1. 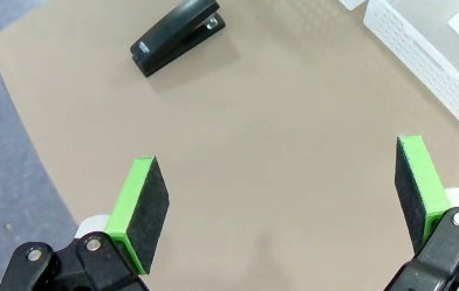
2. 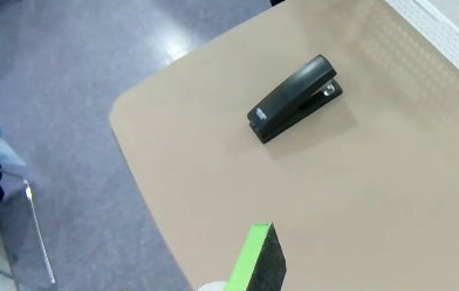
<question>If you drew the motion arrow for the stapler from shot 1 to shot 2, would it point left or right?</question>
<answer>Right</answer>
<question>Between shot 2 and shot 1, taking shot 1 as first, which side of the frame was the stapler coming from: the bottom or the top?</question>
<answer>The top</answer>
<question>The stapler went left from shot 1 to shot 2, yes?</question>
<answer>No</answer>
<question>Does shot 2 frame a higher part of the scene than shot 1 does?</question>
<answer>Yes</answer>
